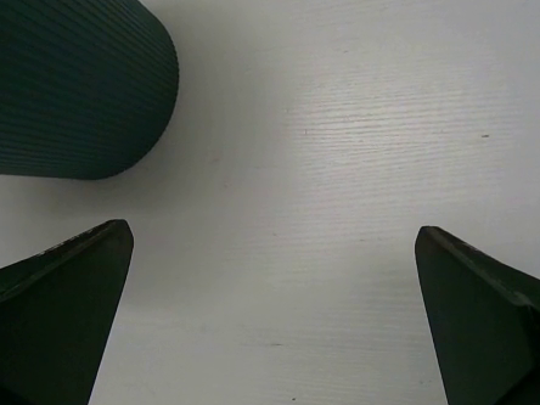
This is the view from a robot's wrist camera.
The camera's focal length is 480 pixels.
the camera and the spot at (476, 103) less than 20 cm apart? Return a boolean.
false
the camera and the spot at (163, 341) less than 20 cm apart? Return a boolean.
false
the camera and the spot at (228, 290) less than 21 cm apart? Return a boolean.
false
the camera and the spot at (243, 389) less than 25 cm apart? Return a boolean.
false
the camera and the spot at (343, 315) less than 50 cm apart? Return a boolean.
true
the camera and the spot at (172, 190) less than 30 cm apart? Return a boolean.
false
